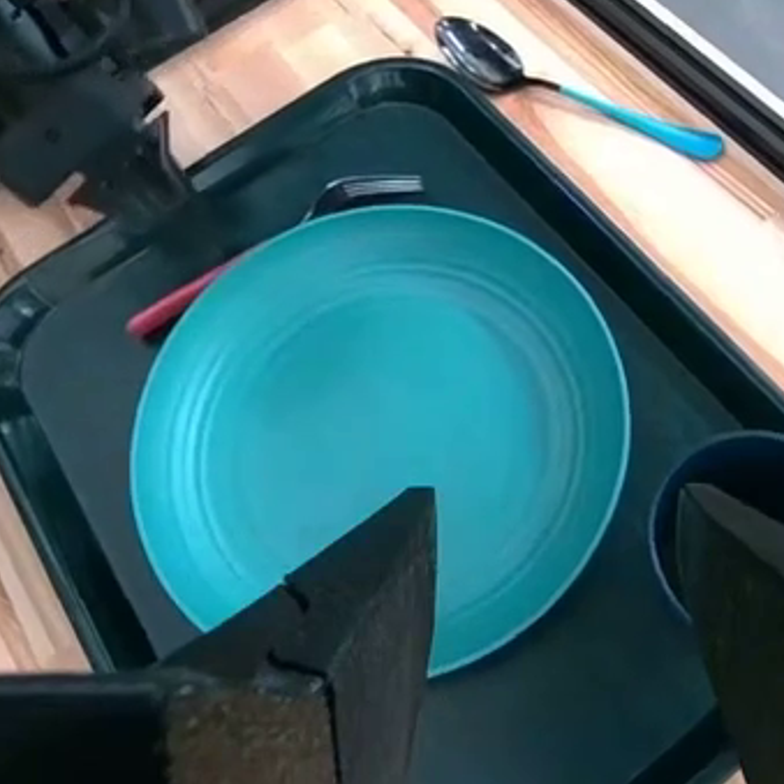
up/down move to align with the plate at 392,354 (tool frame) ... 0.075 m down.
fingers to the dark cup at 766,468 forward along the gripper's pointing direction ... 0.183 m.
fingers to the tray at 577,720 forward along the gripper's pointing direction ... 0.178 m.
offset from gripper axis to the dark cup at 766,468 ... 0.103 m to the right / 0.084 m down.
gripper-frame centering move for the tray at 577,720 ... 0.029 m to the right / 0.213 m down.
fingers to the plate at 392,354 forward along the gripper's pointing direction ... 0.306 m.
